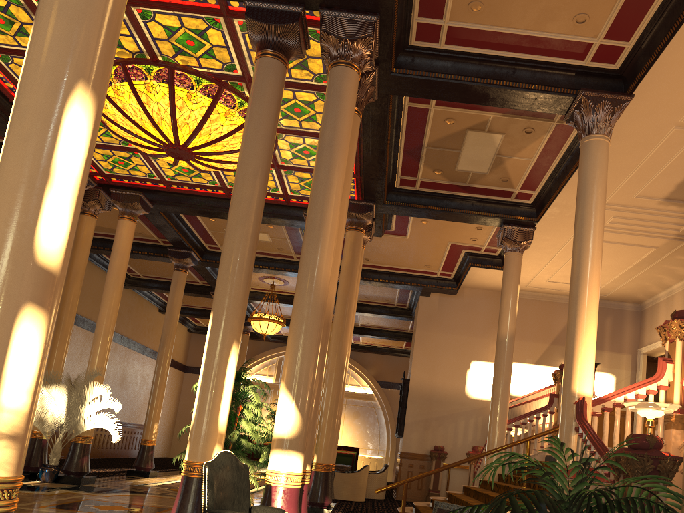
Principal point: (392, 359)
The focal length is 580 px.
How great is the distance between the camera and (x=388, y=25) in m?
6.50

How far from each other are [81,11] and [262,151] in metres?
3.64

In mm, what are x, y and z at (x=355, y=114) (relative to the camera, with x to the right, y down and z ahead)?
(-443, -3064, 7250)

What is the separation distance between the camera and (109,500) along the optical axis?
9.21 meters

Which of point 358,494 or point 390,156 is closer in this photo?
point 390,156

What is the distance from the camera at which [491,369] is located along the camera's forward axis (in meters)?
16.8

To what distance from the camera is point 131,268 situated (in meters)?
18.7

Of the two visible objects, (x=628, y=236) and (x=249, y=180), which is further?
(x=628, y=236)

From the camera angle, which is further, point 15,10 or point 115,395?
point 115,395

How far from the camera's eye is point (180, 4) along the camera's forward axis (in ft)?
22.7

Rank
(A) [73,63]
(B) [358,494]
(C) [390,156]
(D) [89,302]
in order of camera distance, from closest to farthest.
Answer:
1. (A) [73,63]
2. (C) [390,156]
3. (B) [358,494]
4. (D) [89,302]

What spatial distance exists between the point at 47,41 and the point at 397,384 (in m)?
25.6

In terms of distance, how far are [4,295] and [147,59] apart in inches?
274

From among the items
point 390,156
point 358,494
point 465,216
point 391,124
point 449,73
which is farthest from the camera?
point 358,494

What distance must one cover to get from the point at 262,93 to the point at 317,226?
1.64m

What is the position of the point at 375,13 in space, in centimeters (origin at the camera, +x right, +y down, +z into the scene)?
(-19, -377, 632)

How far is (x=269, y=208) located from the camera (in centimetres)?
1240

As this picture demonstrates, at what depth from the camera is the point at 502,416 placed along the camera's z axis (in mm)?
10953

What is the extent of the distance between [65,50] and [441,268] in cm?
1318

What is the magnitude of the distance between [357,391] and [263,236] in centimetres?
1416

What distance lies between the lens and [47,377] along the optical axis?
1069 cm

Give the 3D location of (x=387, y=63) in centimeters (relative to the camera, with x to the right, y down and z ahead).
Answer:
(-5, -364, 712)

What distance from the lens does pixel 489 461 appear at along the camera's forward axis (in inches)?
427
